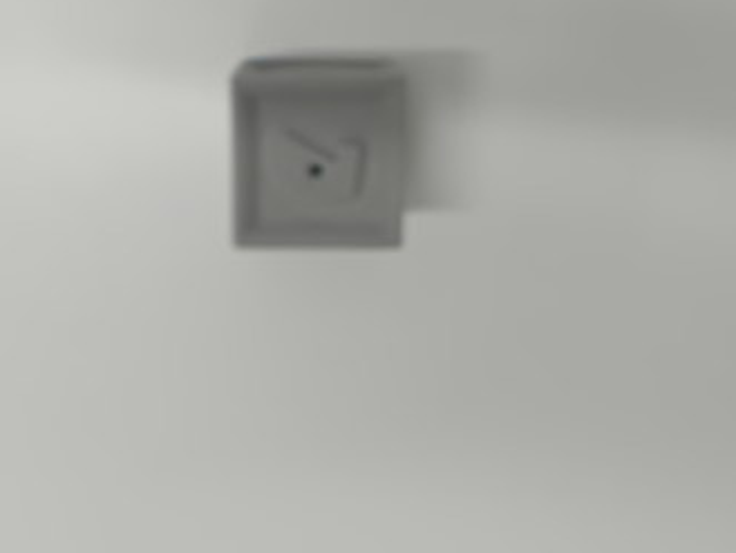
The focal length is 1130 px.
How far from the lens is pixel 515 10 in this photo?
1.298ft

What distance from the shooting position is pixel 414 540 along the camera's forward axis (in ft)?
1.460

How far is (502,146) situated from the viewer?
1.336 ft

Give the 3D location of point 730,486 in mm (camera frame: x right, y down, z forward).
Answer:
(139, 81, 443)

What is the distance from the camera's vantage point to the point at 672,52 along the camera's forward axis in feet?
1.314

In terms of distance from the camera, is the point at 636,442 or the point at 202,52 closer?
the point at 202,52

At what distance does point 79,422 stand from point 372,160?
0.530 ft

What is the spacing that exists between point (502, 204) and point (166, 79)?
0.128 meters

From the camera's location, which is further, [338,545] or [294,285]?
[338,545]

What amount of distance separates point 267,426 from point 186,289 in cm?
6.2

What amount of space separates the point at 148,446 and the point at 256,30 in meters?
0.162

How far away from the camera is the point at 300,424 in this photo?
43.1 centimetres

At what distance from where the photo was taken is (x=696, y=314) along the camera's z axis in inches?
16.72

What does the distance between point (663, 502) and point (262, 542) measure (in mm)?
157

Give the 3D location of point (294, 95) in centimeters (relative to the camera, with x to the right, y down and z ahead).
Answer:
(-2.3, -5.6, 35.0)

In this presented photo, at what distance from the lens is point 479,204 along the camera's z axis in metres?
0.412

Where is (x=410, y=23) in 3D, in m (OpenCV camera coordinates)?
(0.015, -0.087, 0.396)

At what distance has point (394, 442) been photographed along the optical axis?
1.425 ft

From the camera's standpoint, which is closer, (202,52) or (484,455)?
(202,52)

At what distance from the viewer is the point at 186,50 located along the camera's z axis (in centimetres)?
39.6

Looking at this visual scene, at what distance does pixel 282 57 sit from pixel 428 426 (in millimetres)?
148
